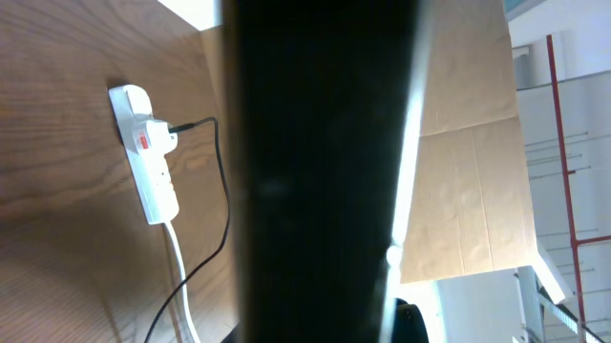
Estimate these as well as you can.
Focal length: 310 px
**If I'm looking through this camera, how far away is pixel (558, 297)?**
8.0 feet

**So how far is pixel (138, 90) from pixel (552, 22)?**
10.3 feet

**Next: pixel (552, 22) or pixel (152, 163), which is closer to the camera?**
Pixel (152, 163)

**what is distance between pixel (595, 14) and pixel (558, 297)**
7.6 feet

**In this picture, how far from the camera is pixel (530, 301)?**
10.3 feet

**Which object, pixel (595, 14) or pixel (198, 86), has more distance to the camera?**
Pixel (595, 14)

